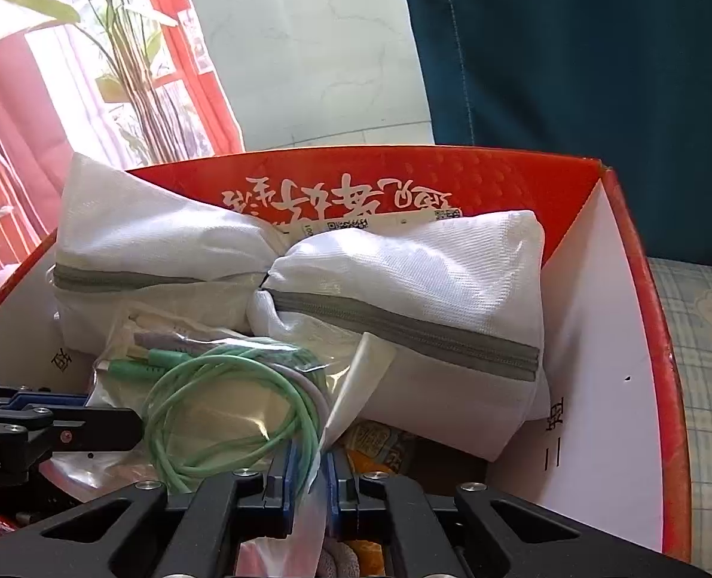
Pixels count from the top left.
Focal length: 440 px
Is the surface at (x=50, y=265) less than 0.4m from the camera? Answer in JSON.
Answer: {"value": true}
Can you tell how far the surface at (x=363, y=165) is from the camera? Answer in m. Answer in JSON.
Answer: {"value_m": 0.222}
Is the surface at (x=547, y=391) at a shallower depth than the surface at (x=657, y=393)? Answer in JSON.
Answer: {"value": false}
